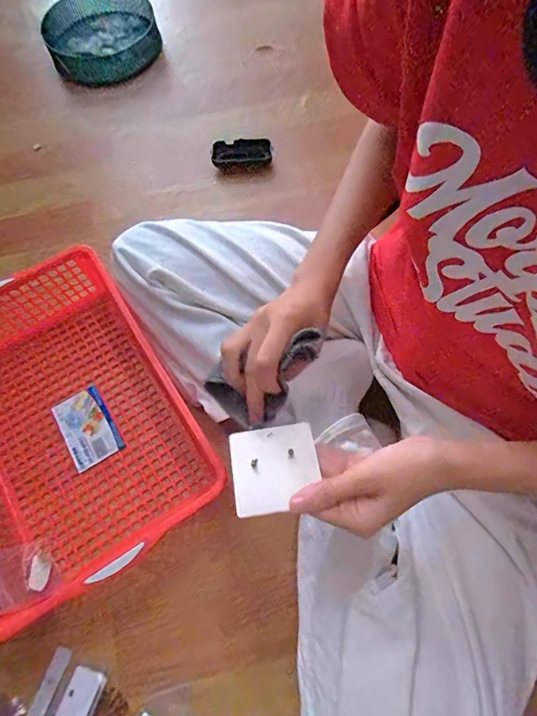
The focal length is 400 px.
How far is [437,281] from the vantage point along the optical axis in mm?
327

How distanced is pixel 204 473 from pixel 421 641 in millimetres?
315

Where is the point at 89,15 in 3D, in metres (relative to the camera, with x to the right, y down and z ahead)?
(-0.389, -0.742, 0.877)

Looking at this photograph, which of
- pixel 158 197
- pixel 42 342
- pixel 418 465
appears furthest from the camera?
pixel 158 197

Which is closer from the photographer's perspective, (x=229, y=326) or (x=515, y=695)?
(x=515, y=695)

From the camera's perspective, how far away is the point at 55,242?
27.90 inches

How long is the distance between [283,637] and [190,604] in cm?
11.8

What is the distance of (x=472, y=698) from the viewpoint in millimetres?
327

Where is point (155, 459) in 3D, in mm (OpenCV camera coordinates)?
(-157, 141, 564)

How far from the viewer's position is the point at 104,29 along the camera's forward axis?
0.890 metres

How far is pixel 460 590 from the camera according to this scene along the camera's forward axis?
362mm

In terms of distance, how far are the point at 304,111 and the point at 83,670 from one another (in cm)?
97.5

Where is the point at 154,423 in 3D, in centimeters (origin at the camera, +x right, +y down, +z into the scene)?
(-16.4, 9.4, 58.1)

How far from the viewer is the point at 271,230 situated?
546mm

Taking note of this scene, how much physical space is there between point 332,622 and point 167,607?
22.7 centimetres

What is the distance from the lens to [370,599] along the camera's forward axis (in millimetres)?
356

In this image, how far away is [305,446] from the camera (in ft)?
1.096

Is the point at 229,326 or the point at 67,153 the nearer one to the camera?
the point at 229,326

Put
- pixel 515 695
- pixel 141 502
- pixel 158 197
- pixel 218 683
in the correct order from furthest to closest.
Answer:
pixel 158 197, pixel 141 502, pixel 218 683, pixel 515 695

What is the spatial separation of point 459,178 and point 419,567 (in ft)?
1.078

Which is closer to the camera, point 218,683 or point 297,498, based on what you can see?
point 297,498

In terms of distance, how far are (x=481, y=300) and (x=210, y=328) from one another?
0.311 meters

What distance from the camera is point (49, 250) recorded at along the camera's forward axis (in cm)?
71.7
